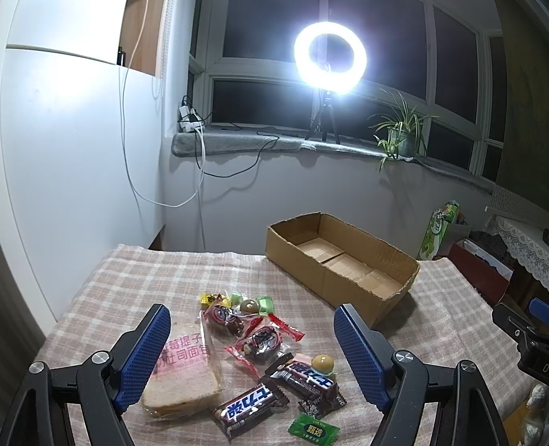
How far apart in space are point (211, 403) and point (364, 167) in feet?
2.777

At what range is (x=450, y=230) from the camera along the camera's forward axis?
2.827ft

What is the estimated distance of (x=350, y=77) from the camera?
0.759 meters

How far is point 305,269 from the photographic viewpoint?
1.285 ft

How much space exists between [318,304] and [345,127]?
142.7 centimetres

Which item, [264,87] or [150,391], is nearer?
[150,391]

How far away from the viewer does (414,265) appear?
39.6cm

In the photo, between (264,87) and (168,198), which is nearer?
(168,198)

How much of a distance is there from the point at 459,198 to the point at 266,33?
4.656 ft

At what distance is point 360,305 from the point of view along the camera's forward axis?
1.045 feet

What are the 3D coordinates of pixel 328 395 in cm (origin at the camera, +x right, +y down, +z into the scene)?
(6.1, 17.6, 20.7)

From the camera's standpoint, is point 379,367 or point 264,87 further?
point 264,87

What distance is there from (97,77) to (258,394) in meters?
0.550

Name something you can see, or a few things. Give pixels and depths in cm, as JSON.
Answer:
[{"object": "green candy", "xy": [313, 431], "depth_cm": 17.2}, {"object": "checked tablecloth", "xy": [161, 279], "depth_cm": 37.1}, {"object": "empty cardboard box", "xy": [341, 261], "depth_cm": 48.6}, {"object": "wrapped sandwich", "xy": [183, 369], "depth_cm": 19.9}]

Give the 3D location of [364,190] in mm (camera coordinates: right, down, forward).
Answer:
(335, -125, 872)

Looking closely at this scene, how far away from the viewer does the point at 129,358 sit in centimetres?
6.5

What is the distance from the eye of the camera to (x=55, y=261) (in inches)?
10.15

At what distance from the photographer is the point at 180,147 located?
73.7 centimetres
